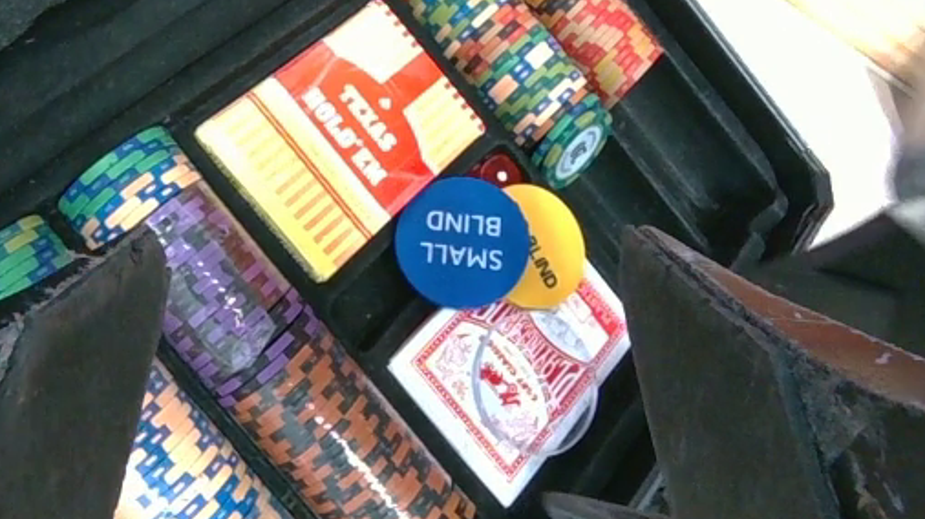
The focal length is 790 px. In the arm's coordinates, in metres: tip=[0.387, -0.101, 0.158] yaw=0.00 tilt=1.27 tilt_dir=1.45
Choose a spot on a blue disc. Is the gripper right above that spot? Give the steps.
Blue disc: pixel (461, 227)
Spot straight below the gripper: (269, 320)
Offset right in the image ≈ 0.072 m
Offset up in the image ≈ 0.040 m
Image right, in the arm's axes = (cos(yaw), sin(yaw)) = (cos(0.00), sin(0.00)) = (1.000, 0.000)
Image up, in the arm's axes = (-sin(yaw), cos(yaw)) = (0.000, 1.000)
Move = offset right × image right + offset up × image up = 0.072 × (1.000, 0.000) + 0.040 × (0.000, 1.000) = (0.072, 0.040) m
Goal = tip + move = (0.387, -0.101) + (0.072, 0.040) = (0.459, -0.061) m
Distance to move = √(0.072² + 0.040²) = 0.082 m
Lined up (within 0.02 m)? 0.082 ≥ 0.02, so no
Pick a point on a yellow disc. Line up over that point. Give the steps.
Yellow disc: pixel (552, 276)
Spot straight below the gripper: (269, 320)
Offset right in the image ≈ 0.111 m
Offset up in the image ≈ 0.026 m
Image right, in the arm's axes = (cos(yaw), sin(yaw)) = (cos(0.00), sin(0.00)) = (1.000, 0.000)
Image up, in the arm's axes = (-sin(yaw), cos(yaw)) = (0.000, 1.000)
Move = offset right × image right + offset up × image up = 0.111 × (1.000, 0.000) + 0.026 × (0.000, 1.000) = (0.111, 0.026) m
Goal = tip + move = (0.387, -0.101) + (0.111, 0.026) = (0.498, -0.075) m
Distance to move = √(0.111² + 0.026²) = 0.114 m
Already lined up (within 0.02 m)? 0.114 ≥ 0.02, so no
